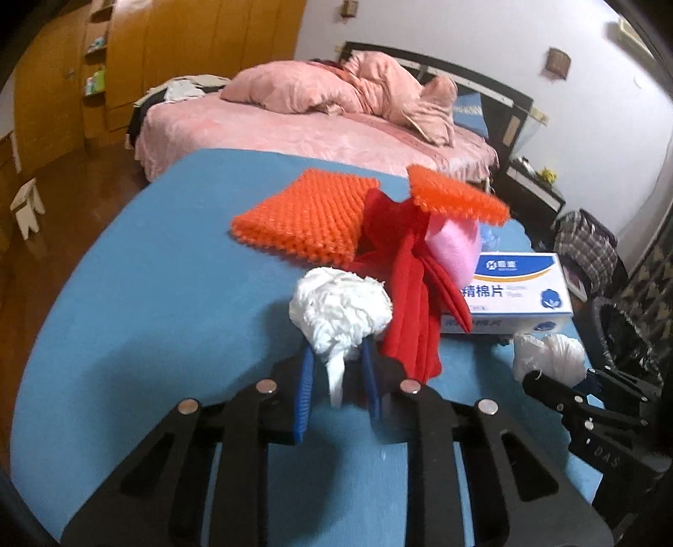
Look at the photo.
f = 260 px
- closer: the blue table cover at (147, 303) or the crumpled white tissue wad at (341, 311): the crumpled white tissue wad
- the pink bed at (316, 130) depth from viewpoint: 64 cm
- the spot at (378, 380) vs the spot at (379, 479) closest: the spot at (378, 380)
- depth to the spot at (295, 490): 9 cm
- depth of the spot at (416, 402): 7 cm
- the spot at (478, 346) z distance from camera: 18 cm
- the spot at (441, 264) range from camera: 14 cm
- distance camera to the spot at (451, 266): 14 cm
